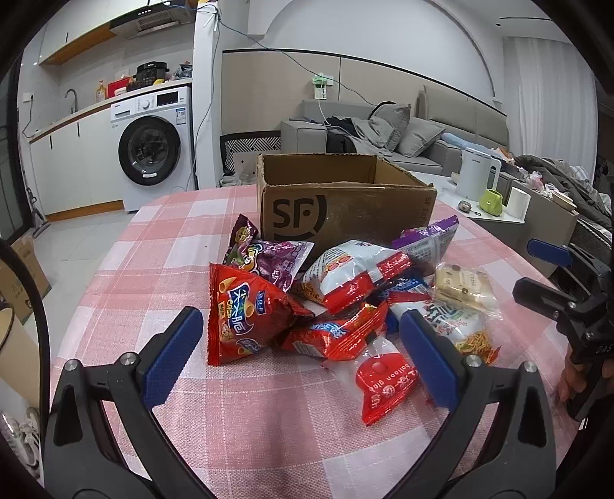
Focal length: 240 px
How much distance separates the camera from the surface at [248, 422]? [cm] ~14.7 centimetres
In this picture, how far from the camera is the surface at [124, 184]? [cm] ~162.4 centimetres
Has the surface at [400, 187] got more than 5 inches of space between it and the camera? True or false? true
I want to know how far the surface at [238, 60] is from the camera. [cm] ~200.7 centimetres
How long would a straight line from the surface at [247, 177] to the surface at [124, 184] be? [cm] ~134.4 centimetres
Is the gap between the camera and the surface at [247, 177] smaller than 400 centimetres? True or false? true
